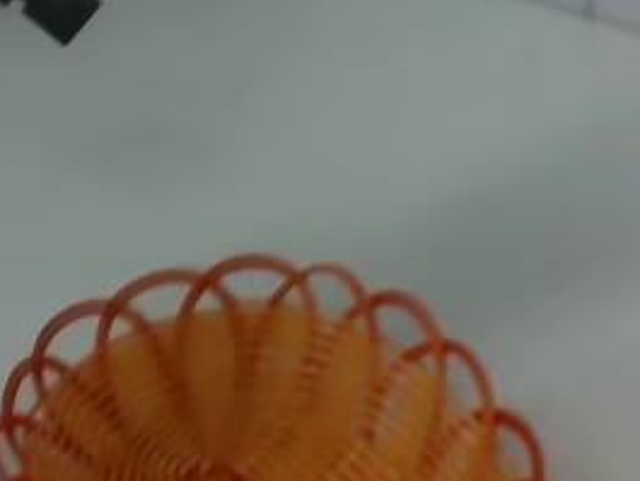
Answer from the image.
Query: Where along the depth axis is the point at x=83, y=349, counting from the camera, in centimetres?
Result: Approximately 51.3cm.
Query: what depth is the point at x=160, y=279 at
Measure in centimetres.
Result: Approximately 45.5cm.
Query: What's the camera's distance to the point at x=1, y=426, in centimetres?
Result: Approximately 40.9cm.
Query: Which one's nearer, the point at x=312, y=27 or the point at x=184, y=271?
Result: The point at x=184, y=271.
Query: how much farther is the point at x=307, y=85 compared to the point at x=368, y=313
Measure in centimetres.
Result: Approximately 24.1cm.
